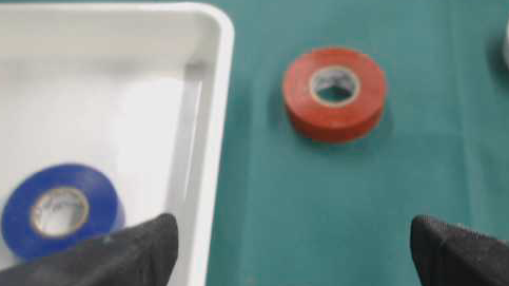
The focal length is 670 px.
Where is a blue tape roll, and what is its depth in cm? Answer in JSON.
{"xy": [66, 205], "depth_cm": 45.0}
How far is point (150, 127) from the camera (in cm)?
48.8
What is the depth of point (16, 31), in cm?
50.3
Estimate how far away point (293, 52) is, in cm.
52.1
